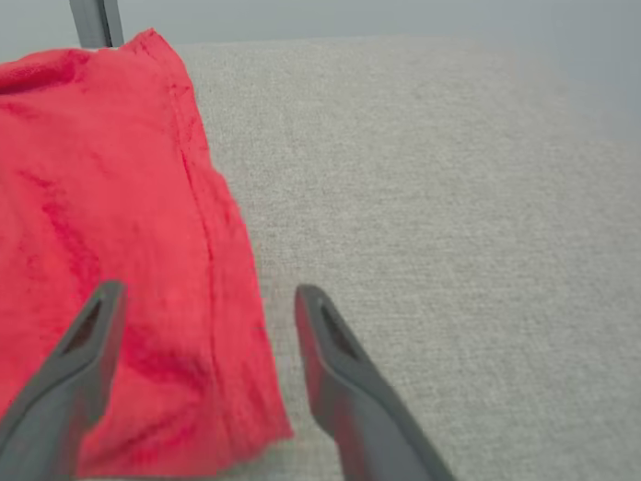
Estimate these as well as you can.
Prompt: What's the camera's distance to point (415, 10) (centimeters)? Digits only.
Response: 65.4

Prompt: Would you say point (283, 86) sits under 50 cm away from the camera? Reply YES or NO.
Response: YES

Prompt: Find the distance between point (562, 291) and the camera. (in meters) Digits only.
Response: 0.203

